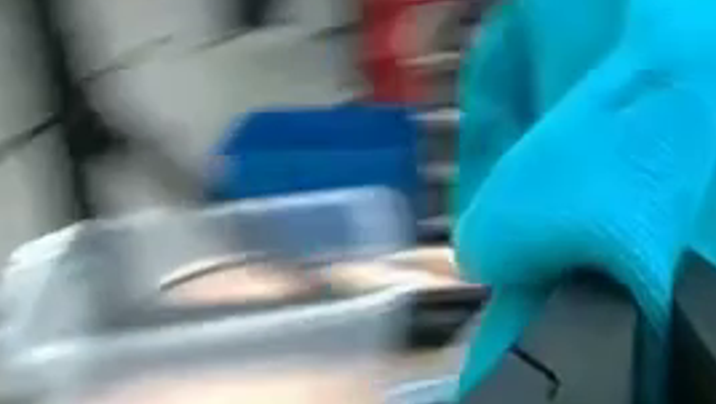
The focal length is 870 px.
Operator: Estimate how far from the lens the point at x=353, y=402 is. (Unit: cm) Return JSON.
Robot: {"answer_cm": 62.3}
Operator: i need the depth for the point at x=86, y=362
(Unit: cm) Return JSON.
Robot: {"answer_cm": 57.2}
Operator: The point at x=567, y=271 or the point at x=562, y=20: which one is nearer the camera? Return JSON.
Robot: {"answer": "point at x=567, y=271"}
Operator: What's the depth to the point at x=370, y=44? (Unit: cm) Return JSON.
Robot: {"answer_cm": 289.2}
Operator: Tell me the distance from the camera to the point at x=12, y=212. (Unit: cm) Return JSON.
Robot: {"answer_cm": 335.5}
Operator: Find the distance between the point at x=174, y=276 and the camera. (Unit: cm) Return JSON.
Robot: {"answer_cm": 75.1}
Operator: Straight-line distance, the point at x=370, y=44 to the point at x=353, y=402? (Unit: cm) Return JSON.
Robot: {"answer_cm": 236.4}
